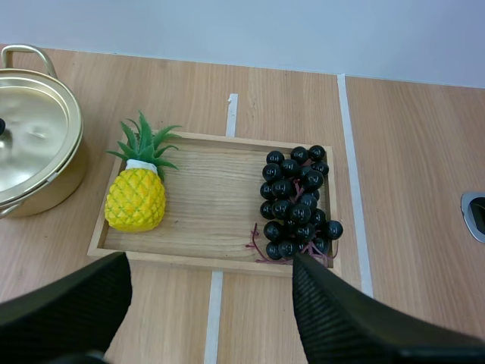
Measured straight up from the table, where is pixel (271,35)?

approx. 0.056 m

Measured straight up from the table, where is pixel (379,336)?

approx. 0.267 m

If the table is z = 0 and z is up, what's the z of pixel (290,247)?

approx. 0.047 m

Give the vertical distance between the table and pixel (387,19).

approx. 0.094 m

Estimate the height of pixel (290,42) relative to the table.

approx. 0.047 m

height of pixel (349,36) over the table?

approx. 0.064 m

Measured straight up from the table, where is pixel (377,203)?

approx. 0.000 m

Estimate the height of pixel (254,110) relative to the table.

approx. 0.000 m

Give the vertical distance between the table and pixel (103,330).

approx. 0.221 m

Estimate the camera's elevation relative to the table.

approx. 0.329 m

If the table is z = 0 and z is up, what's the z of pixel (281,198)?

approx. 0.055 m

